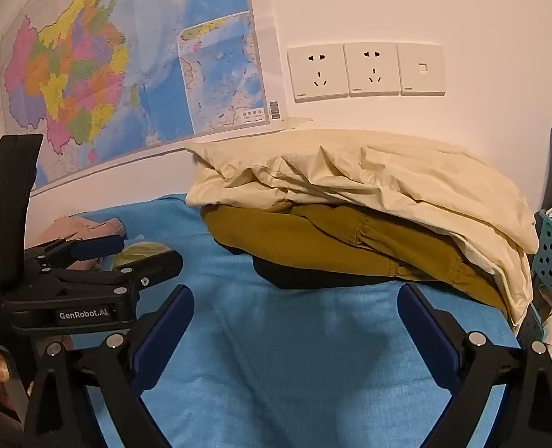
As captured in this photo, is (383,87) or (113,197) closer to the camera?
(383,87)

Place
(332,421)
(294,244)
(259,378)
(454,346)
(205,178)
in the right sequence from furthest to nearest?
(205,178) > (294,244) > (259,378) > (332,421) > (454,346)

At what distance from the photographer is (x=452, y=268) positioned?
0.692ft

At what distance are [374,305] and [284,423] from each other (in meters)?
0.146

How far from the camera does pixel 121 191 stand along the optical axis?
46.2 cm

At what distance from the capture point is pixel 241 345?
9.10 inches

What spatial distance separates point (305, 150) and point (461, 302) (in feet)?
0.928

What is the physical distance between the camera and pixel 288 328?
240 mm

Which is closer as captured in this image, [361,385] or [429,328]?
[429,328]

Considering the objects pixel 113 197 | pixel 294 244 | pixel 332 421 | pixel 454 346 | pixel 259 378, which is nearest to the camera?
pixel 454 346

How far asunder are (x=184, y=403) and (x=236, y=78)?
399 millimetres

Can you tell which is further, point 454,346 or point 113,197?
point 113,197

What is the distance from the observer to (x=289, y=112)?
1.109 ft

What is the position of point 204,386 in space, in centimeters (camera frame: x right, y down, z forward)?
(-6.9, 14.9, 19.5)

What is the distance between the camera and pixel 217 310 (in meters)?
0.278

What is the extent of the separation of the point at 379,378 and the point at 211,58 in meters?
0.437

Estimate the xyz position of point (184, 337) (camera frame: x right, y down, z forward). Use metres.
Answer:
(-0.102, 0.125, 0.248)

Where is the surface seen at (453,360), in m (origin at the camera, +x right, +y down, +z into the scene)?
(0.056, 0.045, 0.059)

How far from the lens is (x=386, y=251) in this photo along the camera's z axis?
243 mm

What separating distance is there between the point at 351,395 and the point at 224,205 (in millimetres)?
269

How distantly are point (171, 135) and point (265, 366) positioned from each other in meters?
0.368

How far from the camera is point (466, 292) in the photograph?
200 millimetres

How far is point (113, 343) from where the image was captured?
69mm
